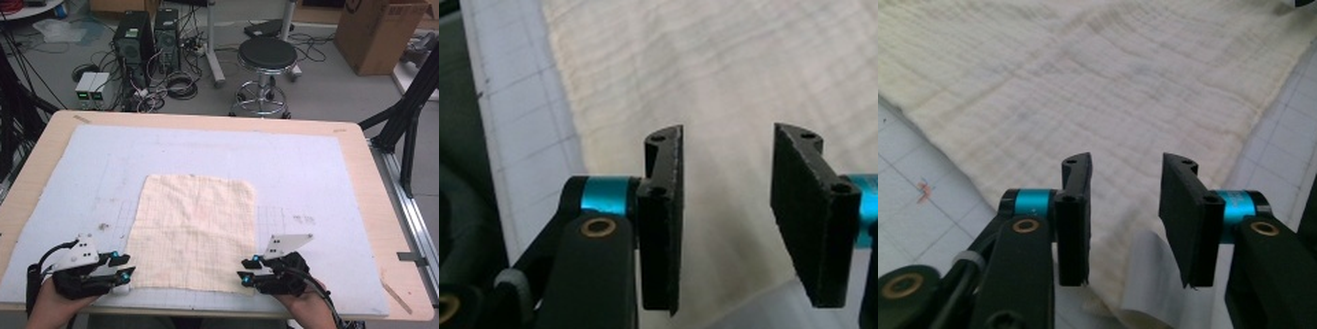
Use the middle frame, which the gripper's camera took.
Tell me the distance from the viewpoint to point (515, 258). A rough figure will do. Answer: 125mm
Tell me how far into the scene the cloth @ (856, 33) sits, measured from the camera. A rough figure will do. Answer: 148mm
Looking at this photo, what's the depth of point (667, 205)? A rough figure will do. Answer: 72mm
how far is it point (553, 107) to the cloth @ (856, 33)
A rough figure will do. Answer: 120mm
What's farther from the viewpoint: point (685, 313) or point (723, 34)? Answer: Point (723, 34)
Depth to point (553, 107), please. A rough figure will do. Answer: 164mm
